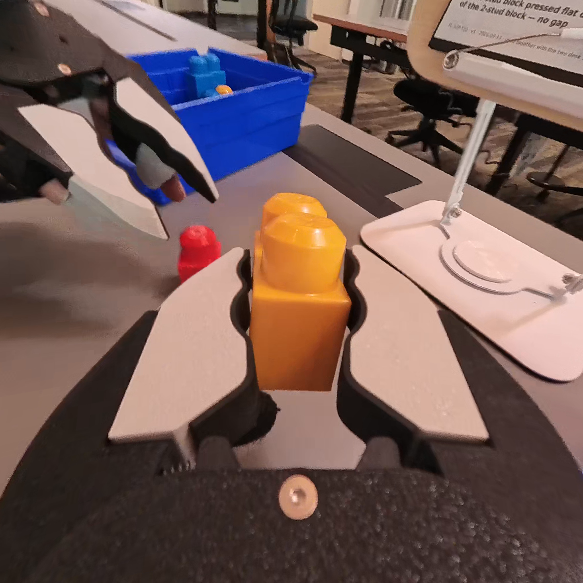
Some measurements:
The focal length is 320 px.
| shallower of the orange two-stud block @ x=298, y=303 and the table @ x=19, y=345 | orange two-stud block |
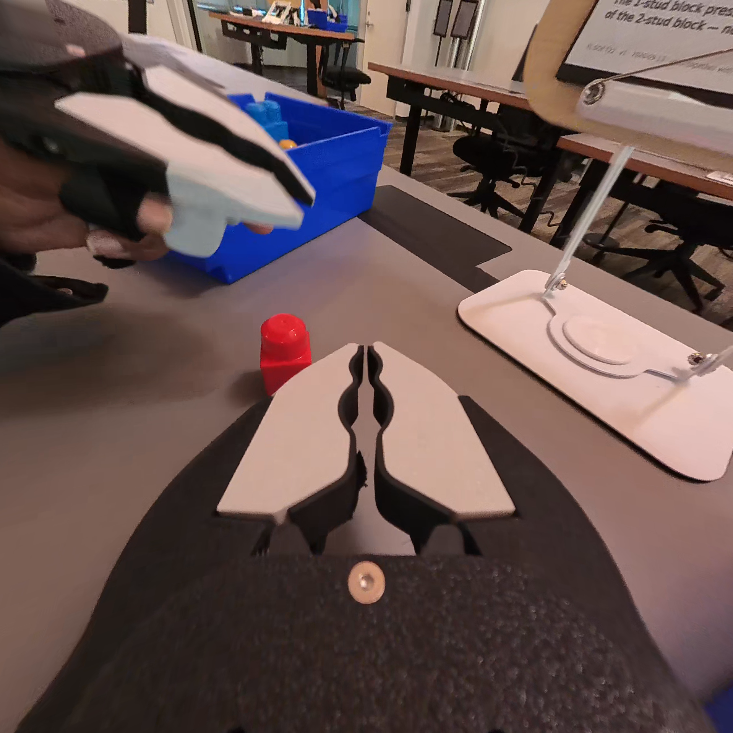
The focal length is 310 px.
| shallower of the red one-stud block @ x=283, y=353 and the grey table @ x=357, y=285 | red one-stud block |
